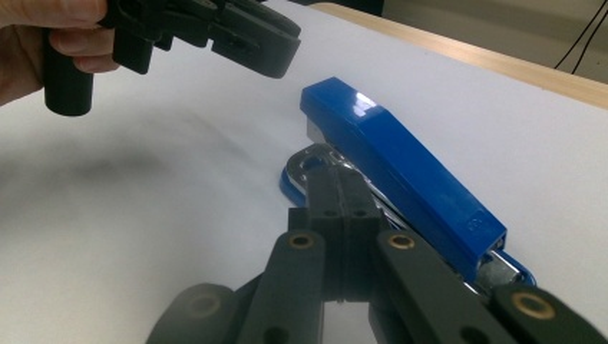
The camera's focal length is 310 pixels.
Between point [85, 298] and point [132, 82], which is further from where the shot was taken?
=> point [132, 82]
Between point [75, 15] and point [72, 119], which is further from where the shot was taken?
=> point [72, 119]
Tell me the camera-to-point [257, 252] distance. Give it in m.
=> around 0.159 m
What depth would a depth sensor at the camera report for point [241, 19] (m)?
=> around 0.147 m
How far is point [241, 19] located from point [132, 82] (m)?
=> around 0.207 m
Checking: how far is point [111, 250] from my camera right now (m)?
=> around 0.163 m
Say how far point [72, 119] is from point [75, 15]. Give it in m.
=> around 0.164 m
